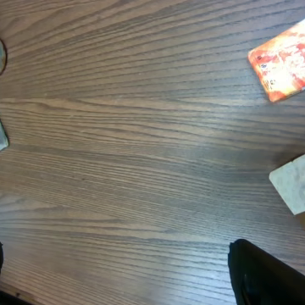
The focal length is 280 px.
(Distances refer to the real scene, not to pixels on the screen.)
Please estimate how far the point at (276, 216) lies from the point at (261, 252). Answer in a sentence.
As the crow flies, the point at (276, 216) to the point at (261, 252) is 245 mm.
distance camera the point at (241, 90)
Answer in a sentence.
The point at (241, 90) lies at roughly 298 mm from the camera.
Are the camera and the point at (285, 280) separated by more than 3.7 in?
No.
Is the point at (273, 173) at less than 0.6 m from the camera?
Yes.
